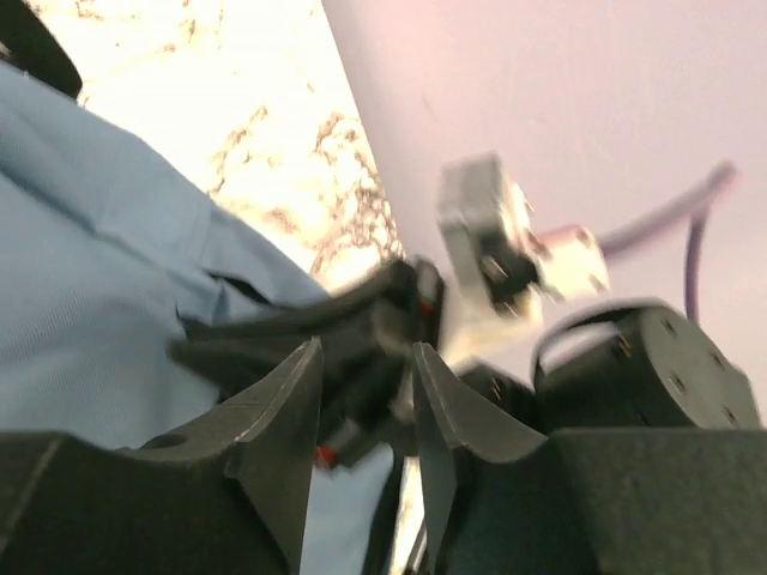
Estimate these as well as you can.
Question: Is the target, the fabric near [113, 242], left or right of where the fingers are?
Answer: left

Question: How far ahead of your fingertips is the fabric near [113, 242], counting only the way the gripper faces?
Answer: 9.0 centimetres

